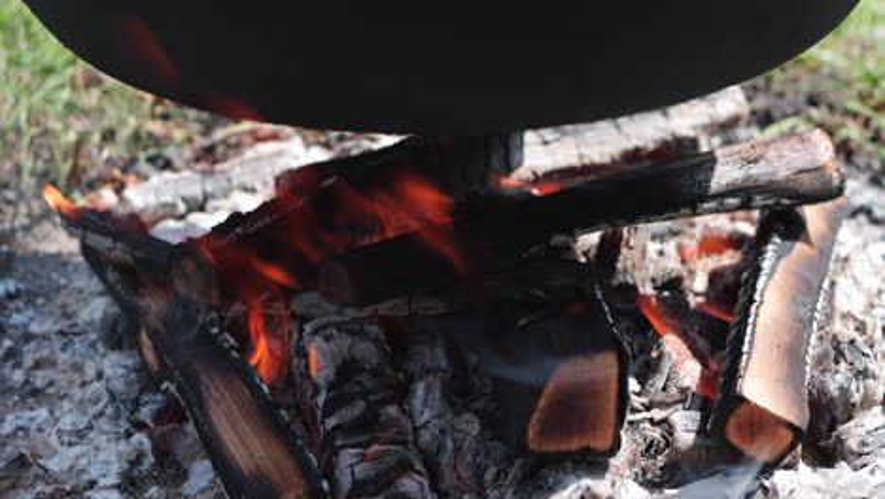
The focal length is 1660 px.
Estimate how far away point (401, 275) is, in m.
1.003
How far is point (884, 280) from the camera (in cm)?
120.1
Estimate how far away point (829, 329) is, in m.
1.107
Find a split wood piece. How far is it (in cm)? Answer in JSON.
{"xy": [589, 214], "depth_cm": 102.9}
